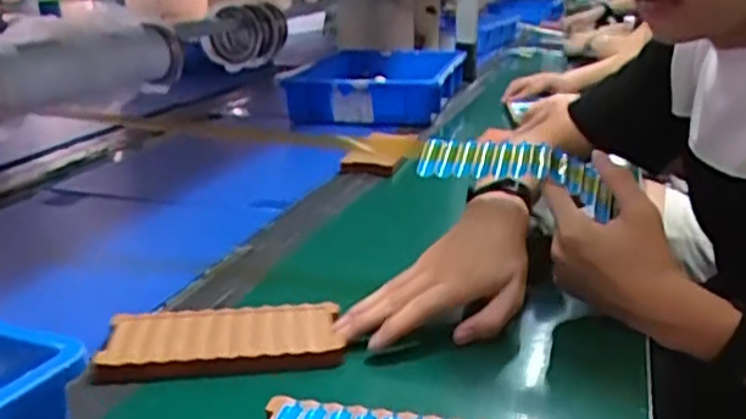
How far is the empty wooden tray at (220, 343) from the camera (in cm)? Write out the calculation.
Edge pixels: (92, 359), (346, 343)
Real size ≈ 19.1 cm
Size in pixels = sqrt((346 - 92)^2 + (359 - 343)^2) = 255 px
Focal length ≈ 740 px
Depth = focal length * real size / size in pixels = 740 * 19.1 / 255 = 55.4 cm
